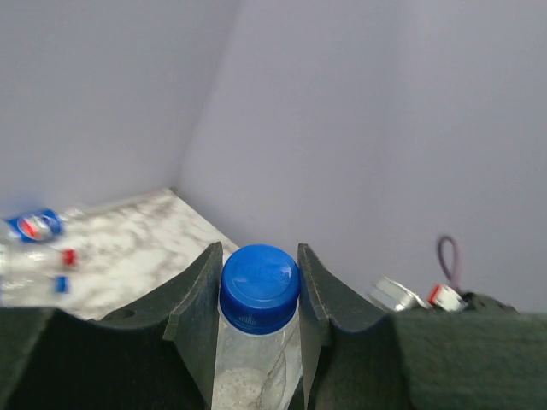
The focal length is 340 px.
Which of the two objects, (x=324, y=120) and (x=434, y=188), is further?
(x=324, y=120)

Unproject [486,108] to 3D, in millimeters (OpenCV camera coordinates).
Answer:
(391, -187, 616)

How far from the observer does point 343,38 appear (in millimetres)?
703

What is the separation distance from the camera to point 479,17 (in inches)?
23.02

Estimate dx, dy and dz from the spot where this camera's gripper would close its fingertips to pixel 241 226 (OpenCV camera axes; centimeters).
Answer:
(-9.3, 3.1, 81.0)

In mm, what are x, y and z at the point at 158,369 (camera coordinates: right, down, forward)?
(-22, 29, 61)

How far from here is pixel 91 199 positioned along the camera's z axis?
2.541 feet

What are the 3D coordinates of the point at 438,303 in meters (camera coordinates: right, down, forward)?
(0.138, 0.081, 0.284)

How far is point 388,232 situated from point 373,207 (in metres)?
0.07

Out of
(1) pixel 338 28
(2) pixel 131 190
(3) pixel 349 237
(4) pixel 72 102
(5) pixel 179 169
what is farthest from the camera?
(5) pixel 179 169

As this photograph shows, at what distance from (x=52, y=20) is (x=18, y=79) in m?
0.10

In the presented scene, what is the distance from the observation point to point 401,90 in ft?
2.22

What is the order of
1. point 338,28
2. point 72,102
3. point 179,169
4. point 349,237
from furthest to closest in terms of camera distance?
point 179,169 > point 349,237 > point 338,28 > point 72,102

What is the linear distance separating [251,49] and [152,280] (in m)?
0.58

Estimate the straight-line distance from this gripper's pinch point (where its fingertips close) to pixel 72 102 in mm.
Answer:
603

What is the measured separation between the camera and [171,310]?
77 millimetres

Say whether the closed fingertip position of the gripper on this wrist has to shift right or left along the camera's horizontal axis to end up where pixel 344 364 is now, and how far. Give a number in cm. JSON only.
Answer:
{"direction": "right", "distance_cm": 1.8}

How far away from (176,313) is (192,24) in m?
0.76

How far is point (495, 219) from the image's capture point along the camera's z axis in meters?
0.65

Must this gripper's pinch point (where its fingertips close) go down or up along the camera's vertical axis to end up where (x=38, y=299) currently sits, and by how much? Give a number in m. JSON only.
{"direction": "down", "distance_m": 0.135}

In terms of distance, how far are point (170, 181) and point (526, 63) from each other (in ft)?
2.87

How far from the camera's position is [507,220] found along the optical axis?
0.65 m

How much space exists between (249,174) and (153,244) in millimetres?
304

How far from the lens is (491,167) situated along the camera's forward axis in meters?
0.64

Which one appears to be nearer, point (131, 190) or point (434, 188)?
point (434, 188)

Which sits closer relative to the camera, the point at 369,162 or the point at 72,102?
the point at 72,102

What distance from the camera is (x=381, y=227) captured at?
0.77m
